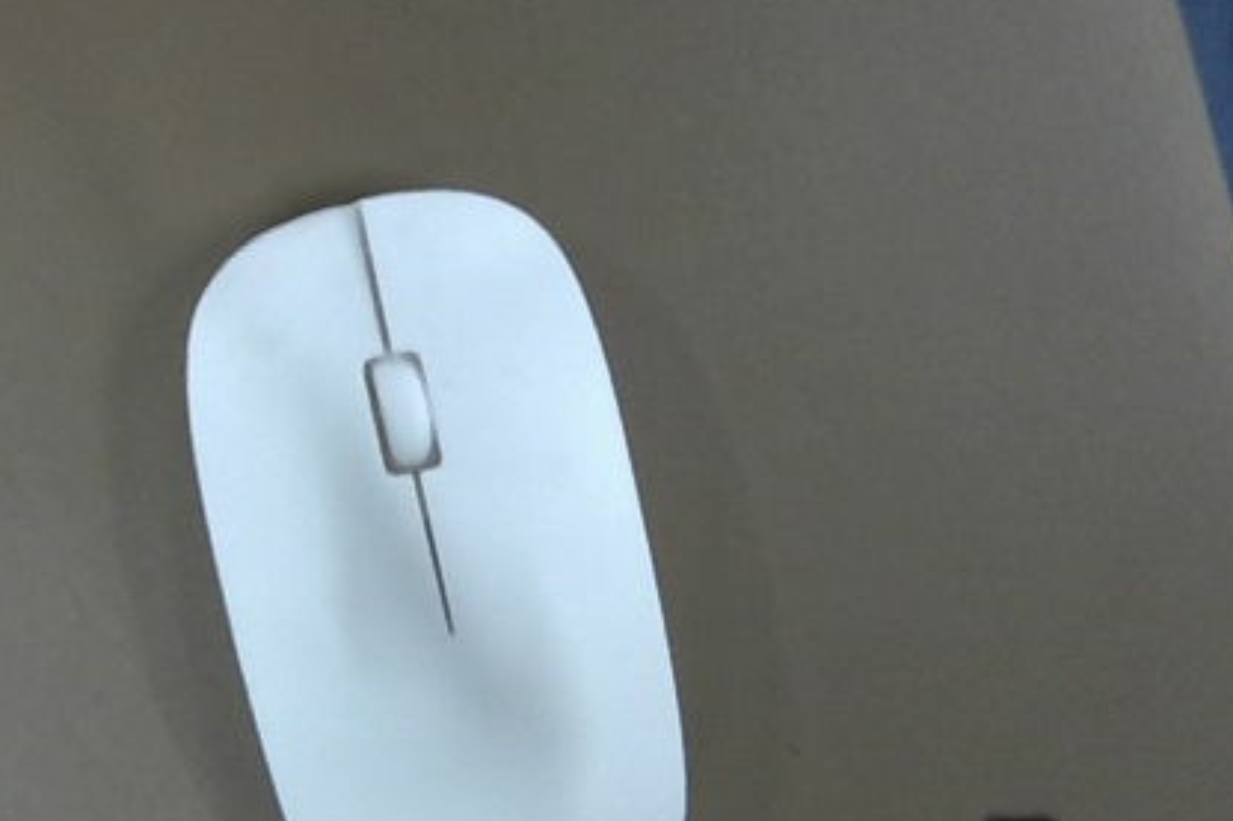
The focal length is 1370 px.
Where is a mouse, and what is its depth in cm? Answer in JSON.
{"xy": [422, 505], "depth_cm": 18.1}
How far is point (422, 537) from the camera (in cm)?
18.2
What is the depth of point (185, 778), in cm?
21.2
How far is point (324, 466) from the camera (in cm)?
18.1
